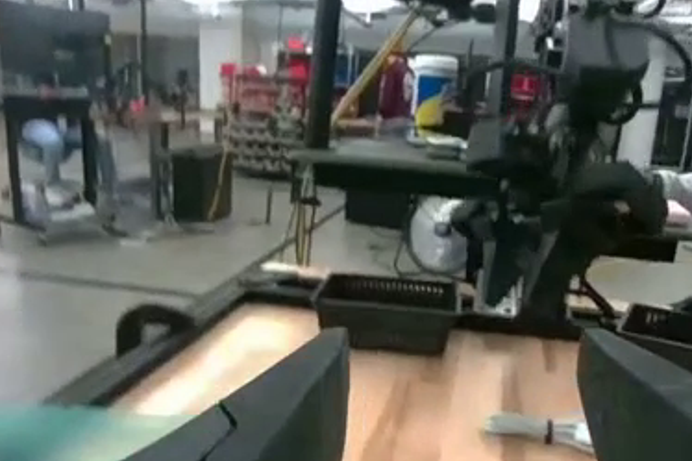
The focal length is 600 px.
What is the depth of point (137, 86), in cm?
462.0
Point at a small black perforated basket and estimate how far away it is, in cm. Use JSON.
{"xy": [396, 311], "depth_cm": 60.8}
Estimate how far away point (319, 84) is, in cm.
109.6
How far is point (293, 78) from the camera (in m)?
4.932
